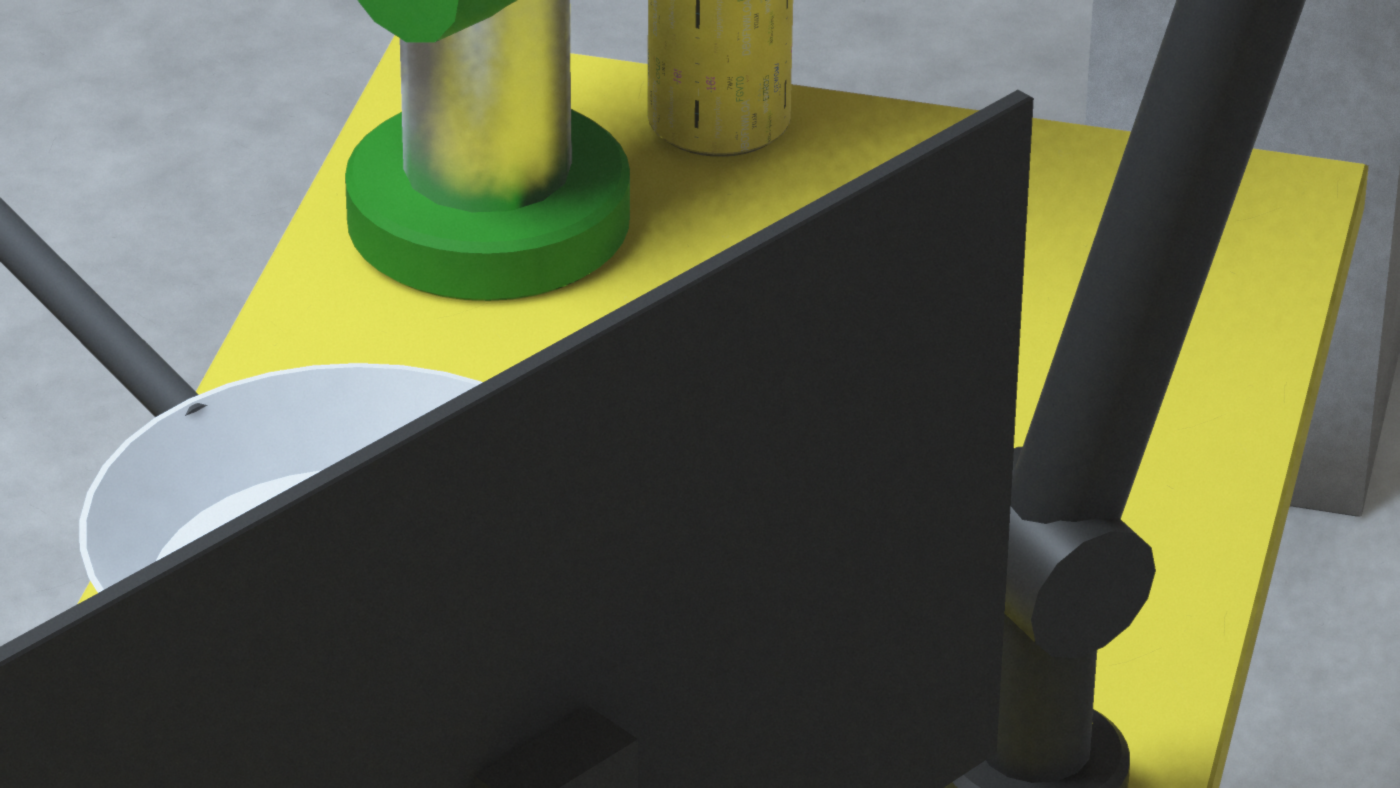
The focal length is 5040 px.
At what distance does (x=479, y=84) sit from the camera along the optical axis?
243.4 cm

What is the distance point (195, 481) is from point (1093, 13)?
4.052 ft

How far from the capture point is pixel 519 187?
2474 millimetres

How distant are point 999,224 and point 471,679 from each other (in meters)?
0.270

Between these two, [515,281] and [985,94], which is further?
[985,94]

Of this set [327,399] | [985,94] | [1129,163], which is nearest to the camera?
[1129,163]

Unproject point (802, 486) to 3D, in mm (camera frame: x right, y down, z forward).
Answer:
(37, 33, 1825)

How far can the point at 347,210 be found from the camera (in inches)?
98.75

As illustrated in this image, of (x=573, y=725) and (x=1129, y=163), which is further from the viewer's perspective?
(x=1129, y=163)

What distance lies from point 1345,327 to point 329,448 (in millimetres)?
1318

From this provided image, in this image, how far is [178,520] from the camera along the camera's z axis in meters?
2.320

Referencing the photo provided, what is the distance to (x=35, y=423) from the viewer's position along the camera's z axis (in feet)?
12.102

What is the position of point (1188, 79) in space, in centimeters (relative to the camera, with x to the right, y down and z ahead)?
(19.1, -12.3, 197.4)

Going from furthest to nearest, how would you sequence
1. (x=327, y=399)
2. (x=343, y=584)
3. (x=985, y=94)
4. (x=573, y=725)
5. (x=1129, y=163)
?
1. (x=985, y=94)
2. (x=327, y=399)
3. (x=1129, y=163)
4. (x=573, y=725)
5. (x=343, y=584)

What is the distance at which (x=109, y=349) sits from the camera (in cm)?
235.5

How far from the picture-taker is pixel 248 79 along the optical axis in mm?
4069

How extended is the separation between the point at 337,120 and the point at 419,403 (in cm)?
169.1

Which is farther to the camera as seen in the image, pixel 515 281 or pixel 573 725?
pixel 515 281

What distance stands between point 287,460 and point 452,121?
8.01 inches

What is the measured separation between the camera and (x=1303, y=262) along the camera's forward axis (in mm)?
2510

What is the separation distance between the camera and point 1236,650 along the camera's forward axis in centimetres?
226.1

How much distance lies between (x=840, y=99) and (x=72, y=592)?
3.532 ft

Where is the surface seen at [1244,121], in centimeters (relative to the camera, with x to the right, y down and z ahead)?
(21.4, -10.7, 198.1)
